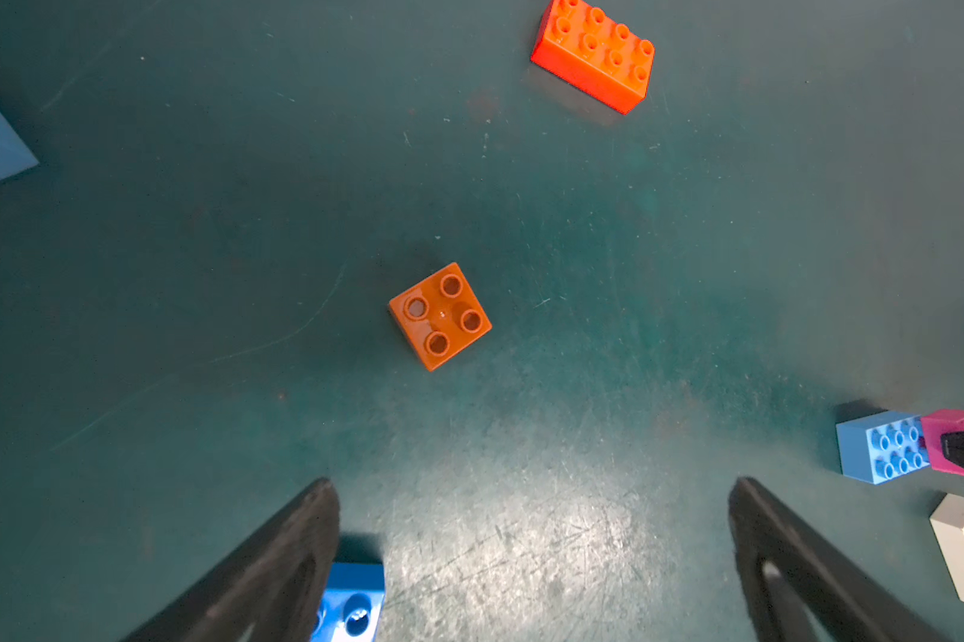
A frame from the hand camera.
Query: Suppose a bug flipped the camera feed horizontally. Would the small orange plastic brick at (588,48) then show up to the right or left of the small light blue square brick at (880,440)?
Result: right
Query: Would a block dropped immediately to the image-left of the small light blue square brick at (880,440) crowd the space between the small light blue square brick at (880,440) and the small orange plastic brick at (588,48)?
Result: yes
